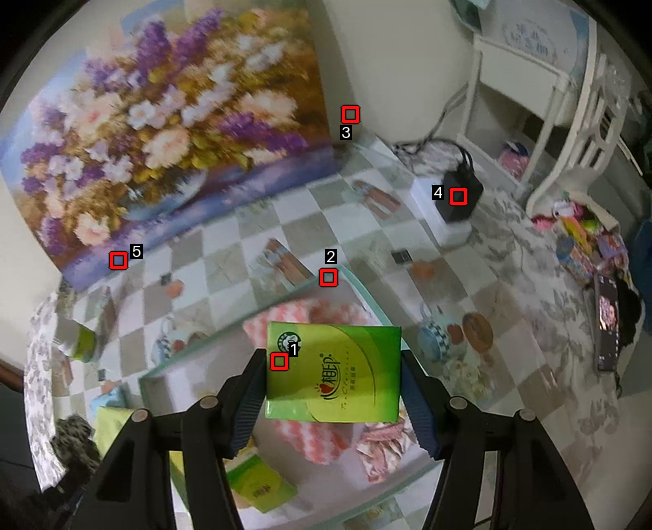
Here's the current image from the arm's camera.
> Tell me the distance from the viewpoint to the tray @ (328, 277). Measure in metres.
0.290 m
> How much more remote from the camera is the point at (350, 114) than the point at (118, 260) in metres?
0.061 m
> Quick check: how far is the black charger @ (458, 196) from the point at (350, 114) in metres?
0.297 m
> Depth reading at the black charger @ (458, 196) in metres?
0.260 m
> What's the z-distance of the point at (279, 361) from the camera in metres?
0.104 m
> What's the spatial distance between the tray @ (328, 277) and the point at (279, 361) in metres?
0.192 m
